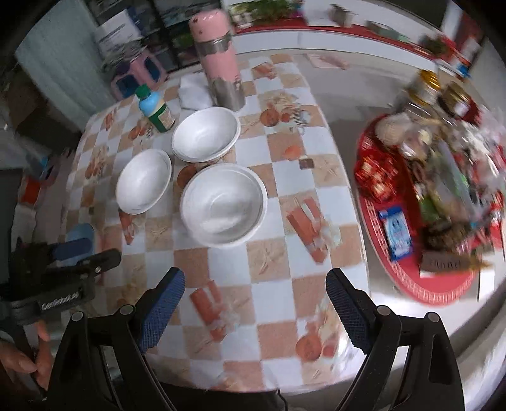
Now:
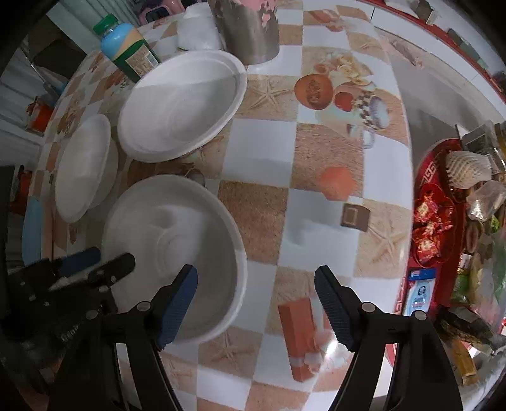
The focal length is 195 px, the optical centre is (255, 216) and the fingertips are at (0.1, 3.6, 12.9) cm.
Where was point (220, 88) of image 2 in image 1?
[222, 127]
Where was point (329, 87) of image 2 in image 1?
[276, 113]
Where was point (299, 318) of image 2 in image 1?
[299, 219]
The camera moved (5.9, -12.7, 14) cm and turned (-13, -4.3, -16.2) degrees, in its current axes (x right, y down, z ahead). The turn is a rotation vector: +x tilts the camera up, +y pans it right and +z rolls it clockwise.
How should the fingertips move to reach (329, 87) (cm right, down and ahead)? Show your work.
Match in image 1: (276, 113)
Lens distortion: too large to triangulate
Depth ≈ 16.1 cm
Right of the camera ≈ 7.8 cm
Down from the camera ≈ -13.5 cm
From the fingertips = (right, down, depth) − fingertips = (7.8, -13.5, 16.1) − (0.1, 3.6, 12.9) = (7.7, -17.1, 3.2) cm
Is that point where the fingertips would close? no
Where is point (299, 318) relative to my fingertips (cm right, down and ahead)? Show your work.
Match in image 1: (299, 219)
Lens distortion: too large to triangulate
Depth ≈ 14.9 cm
Right of the camera ≈ 3.8 cm
Down from the camera ≈ 8.9 cm
From the fingertips = (right, down, depth) − fingertips = (3.8, 8.9, 14.9) − (0.1, 3.6, 12.9) = (3.7, 5.3, 2.0) cm
Is that point where the fingertips would close? no
